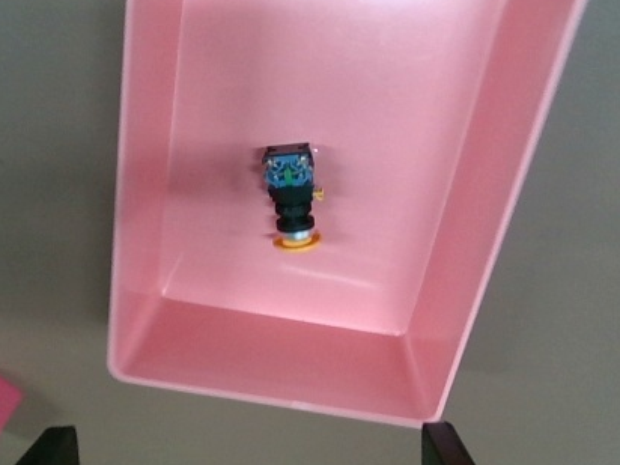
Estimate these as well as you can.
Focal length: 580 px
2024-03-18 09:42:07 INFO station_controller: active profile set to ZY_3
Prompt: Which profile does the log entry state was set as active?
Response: The active profile was set to ZY_3.

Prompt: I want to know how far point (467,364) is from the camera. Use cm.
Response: approx. 52.6 cm

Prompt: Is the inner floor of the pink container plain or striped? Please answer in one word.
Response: Plain.

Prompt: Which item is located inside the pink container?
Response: A small component with blue, black and orange parts is inside the pink container.

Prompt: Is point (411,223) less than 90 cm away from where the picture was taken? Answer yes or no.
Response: yes

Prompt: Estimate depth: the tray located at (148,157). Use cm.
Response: approx. 39.5 cm

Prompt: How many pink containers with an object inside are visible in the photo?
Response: There is one pink container with an object inside.

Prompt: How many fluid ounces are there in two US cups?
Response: There are 16 US fluid ounces in two US cups.

